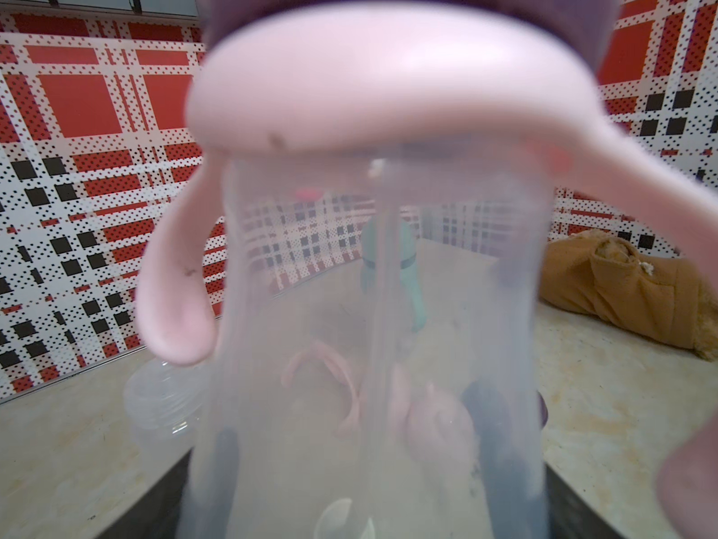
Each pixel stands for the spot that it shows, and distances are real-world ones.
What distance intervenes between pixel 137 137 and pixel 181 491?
1.808 feet

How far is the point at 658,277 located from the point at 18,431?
30.54 inches

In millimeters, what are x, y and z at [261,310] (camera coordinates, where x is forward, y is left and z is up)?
(64, 21, -8)

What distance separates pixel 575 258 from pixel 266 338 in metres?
0.48

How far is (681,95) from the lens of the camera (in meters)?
0.44

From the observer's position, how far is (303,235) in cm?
6.6

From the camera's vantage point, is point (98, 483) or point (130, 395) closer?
point (130, 395)

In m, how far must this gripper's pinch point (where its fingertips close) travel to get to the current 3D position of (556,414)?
0.29

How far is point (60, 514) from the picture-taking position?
0.27m

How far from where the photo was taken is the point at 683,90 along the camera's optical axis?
433 mm

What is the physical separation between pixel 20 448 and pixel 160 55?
50.5 centimetres

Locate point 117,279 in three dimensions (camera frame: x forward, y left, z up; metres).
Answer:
(0.502, 0.404, -0.015)

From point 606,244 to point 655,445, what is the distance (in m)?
0.20

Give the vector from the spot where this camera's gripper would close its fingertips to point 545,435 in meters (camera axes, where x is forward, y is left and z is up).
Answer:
(0.187, -0.172, -0.094)

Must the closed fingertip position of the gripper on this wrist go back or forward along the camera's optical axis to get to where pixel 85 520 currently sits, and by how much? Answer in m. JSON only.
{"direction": "forward", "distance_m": 0.168}

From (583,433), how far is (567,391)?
1.93 inches

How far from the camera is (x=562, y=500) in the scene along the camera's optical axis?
0.06 metres

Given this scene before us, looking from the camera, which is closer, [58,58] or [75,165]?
[58,58]

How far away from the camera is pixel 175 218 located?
0.209 ft

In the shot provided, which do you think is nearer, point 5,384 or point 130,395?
point 130,395

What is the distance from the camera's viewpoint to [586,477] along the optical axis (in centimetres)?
24.7

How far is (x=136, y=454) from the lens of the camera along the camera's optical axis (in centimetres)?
31.8

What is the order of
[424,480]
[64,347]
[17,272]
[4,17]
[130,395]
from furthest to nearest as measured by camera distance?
[64,347]
[17,272]
[4,17]
[130,395]
[424,480]

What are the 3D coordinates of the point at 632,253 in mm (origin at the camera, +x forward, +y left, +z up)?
(357, -322, 18)

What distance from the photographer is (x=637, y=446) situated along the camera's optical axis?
0.27 m

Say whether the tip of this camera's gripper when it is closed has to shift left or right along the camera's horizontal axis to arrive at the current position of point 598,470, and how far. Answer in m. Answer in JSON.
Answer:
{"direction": "right", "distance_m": 0.197}

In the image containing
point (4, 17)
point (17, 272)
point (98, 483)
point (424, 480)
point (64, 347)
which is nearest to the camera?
point (424, 480)
